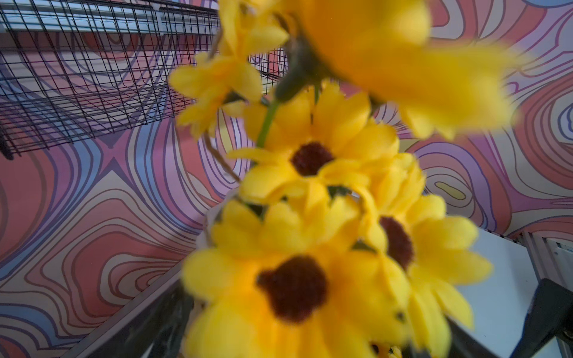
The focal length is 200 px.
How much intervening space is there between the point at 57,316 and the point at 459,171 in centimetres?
101.1

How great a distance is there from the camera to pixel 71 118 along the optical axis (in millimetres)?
275

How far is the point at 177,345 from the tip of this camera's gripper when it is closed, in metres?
0.051

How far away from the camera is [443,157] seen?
65.5cm

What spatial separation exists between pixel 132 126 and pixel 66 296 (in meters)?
0.285

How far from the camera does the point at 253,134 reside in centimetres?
6.9

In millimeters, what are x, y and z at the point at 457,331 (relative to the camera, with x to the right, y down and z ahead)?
(52, 44, 61)

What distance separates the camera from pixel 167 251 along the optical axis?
46.9 cm

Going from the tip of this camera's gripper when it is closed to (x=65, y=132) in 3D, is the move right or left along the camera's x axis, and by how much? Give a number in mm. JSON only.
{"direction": "left", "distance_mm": 307}

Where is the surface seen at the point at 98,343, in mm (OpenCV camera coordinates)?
(-334, 277, 353)

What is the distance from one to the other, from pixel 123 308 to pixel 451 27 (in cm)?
99.2

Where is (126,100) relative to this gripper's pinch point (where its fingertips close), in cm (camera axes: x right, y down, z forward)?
(-25.6, -16.2, 22.2)

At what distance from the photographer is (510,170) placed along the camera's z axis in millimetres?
575

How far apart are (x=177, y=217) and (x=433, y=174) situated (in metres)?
0.802

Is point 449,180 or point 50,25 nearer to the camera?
point 50,25

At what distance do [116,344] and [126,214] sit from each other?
0.399 meters

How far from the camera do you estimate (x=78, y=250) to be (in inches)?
12.85

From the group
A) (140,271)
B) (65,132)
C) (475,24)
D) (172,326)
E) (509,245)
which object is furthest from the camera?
(509,245)

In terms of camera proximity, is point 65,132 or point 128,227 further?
point 128,227

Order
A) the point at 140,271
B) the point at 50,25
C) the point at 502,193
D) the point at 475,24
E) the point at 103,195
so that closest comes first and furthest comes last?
the point at 50,25 < the point at 103,195 < the point at 140,271 < the point at 475,24 < the point at 502,193

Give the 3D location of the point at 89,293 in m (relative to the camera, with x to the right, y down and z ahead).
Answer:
(-0.354, 0.196, 0.357)

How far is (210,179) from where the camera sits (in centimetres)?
51.4

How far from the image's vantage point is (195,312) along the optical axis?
93 mm

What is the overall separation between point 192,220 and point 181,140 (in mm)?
193

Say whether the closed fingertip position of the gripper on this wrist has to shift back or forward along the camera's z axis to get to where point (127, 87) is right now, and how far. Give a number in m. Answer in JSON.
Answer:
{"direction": "forward", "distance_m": 0.216}

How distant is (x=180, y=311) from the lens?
87 millimetres

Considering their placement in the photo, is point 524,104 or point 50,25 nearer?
point 50,25
